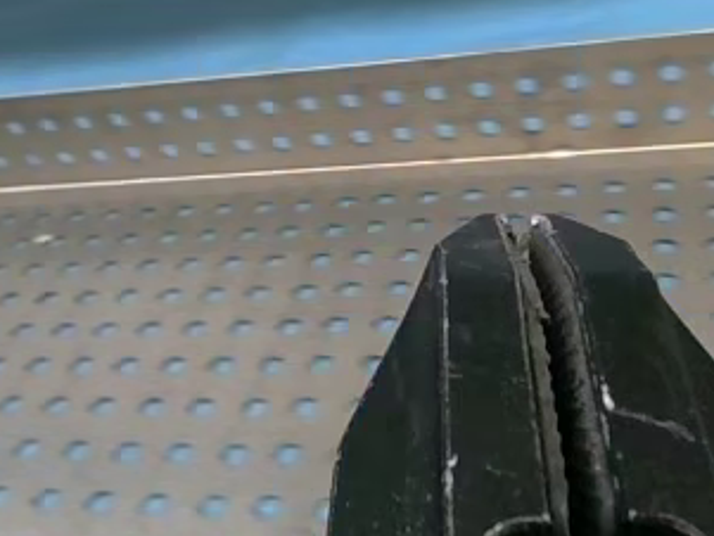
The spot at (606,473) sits 6.4 cm from the camera.
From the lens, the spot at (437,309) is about 7.7 cm away.
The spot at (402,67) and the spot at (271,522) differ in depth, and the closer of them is the spot at (271,522).
